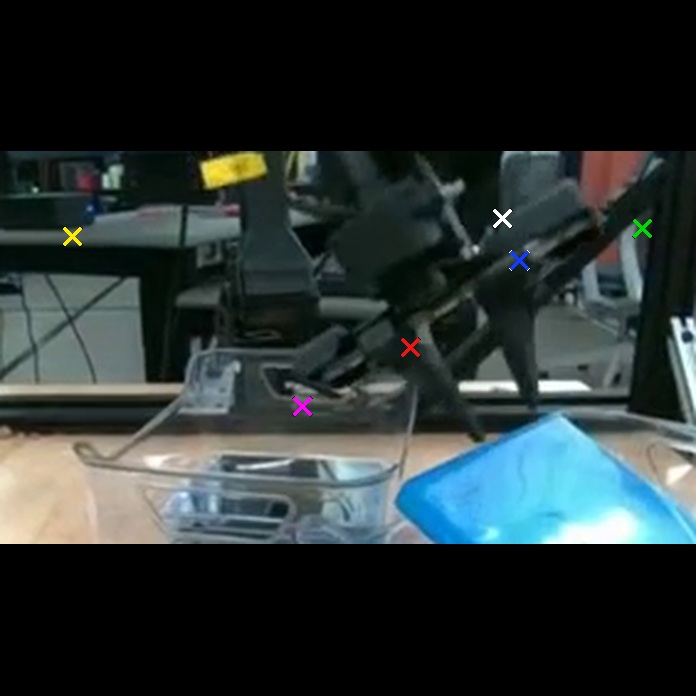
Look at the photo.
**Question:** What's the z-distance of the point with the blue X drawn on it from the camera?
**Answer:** 446 mm.

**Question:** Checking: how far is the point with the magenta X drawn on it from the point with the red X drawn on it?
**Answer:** 115 mm.

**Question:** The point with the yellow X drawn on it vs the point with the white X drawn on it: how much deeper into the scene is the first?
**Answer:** 734 mm.

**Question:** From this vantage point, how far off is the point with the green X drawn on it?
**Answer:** 803 mm.

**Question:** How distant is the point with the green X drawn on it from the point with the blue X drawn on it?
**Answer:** 404 mm.

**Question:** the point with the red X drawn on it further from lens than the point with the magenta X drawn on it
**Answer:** No.

